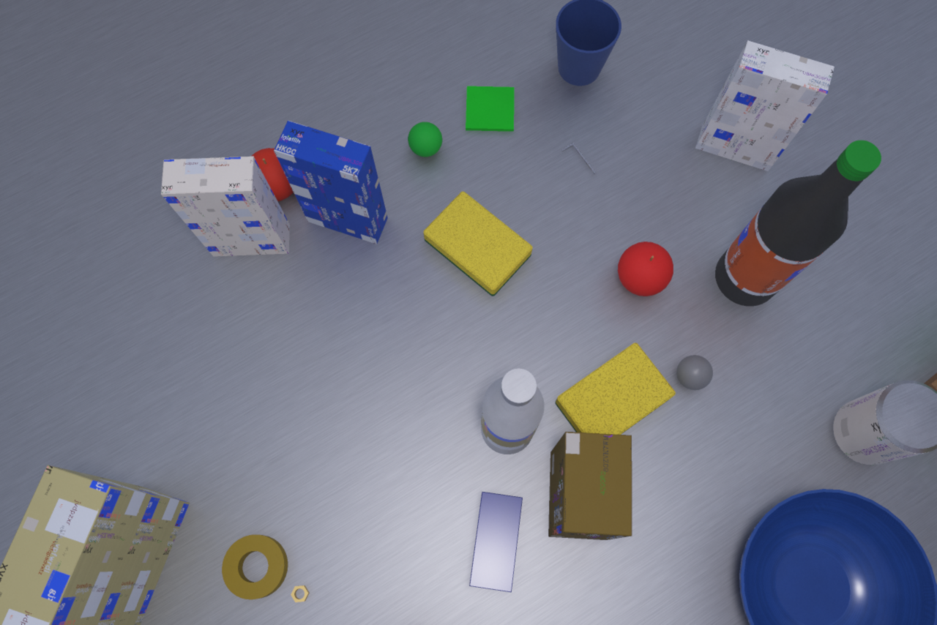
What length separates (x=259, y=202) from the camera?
842mm

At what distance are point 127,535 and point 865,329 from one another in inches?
32.72

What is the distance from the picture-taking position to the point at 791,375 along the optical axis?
93.4cm

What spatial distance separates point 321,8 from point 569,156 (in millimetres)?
391

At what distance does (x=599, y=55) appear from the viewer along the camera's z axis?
3.183ft

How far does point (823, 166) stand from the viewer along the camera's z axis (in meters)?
1.013

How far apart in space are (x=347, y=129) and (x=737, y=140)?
482 millimetres

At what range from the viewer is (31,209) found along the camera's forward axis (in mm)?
998

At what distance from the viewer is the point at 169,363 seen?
0.940 metres

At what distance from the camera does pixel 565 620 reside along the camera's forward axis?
0.857m

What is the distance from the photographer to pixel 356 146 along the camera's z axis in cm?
82.0

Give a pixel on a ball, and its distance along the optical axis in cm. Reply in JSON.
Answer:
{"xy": [424, 139], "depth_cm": 98.0}

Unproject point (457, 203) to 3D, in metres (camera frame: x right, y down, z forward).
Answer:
(-0.013, -0.131, 0.970)

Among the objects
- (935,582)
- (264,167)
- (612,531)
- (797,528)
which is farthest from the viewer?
(264,167)

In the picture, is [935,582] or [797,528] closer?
[935,582]

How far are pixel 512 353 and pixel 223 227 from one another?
355 mm

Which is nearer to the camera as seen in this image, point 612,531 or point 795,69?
point 612,531

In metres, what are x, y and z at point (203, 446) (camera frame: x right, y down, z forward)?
(-0.299, 0.151, 0.912)
